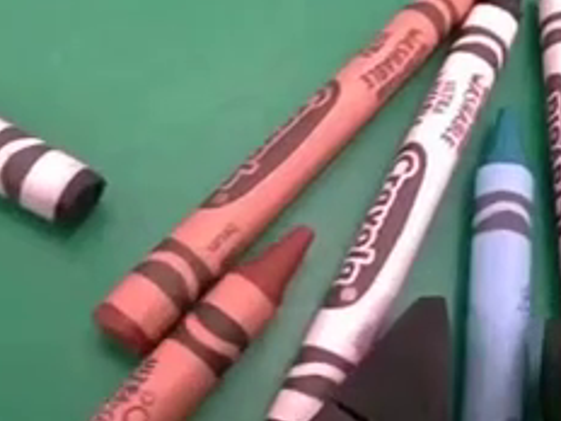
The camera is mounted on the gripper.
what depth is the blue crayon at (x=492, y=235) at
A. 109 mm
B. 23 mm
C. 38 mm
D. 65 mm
A
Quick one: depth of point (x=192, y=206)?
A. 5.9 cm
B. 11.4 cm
B
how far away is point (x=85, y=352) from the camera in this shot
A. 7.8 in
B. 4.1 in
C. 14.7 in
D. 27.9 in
B
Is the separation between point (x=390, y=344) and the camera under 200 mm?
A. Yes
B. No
A
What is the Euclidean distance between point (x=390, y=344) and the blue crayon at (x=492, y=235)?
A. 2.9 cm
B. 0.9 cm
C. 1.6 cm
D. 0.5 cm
A
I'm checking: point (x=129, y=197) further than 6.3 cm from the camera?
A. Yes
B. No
A
